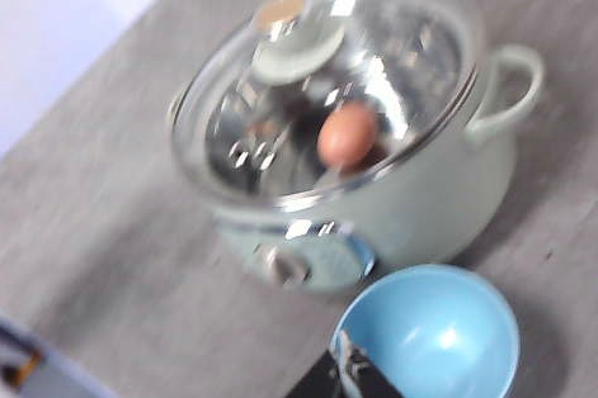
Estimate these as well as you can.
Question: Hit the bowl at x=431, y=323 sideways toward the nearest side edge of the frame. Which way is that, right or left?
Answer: Right.

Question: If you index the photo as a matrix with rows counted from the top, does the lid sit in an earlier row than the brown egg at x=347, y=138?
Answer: Yes.

